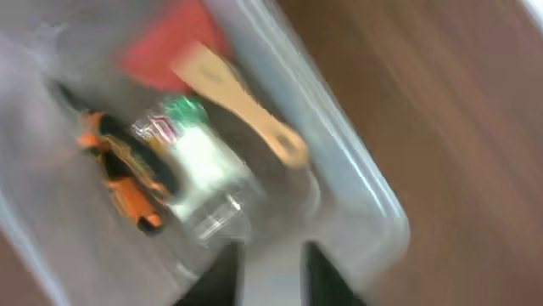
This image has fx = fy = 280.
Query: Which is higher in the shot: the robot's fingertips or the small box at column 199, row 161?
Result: the small box at column 199, row 161
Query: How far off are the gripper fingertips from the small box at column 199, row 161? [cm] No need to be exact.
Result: roughly 14 cm
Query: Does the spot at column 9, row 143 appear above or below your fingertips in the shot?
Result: above
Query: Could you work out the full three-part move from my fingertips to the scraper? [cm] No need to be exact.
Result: left: 8 cm / up: 6 cm / forward: 19 cm
